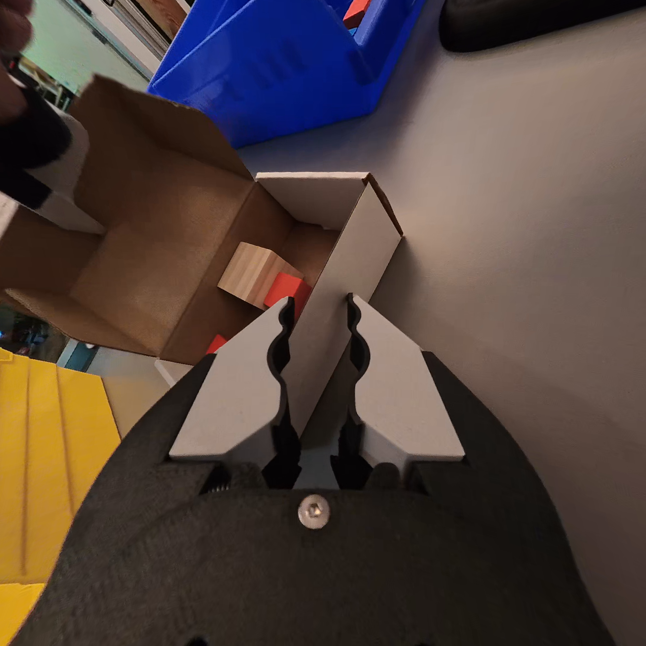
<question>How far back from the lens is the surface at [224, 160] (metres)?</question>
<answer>0.194 m</answer>
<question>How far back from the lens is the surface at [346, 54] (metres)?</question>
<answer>0.190 m</answer>
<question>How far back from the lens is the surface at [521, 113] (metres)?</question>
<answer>0.157 m</answer>
